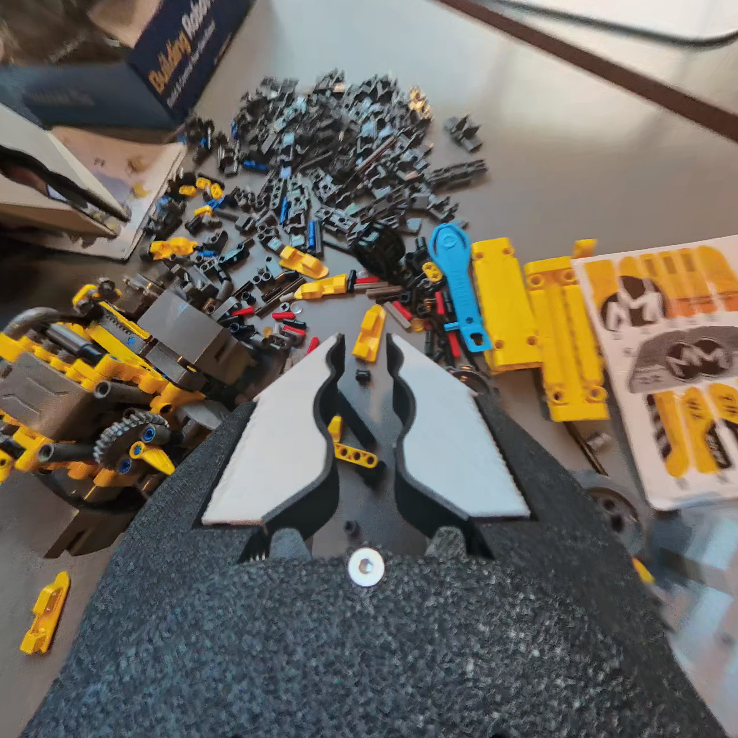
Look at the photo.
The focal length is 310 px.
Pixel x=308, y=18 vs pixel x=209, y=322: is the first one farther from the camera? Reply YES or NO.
YES
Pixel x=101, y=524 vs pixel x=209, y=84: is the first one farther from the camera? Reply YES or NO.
NO
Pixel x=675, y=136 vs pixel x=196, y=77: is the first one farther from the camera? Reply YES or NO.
NO
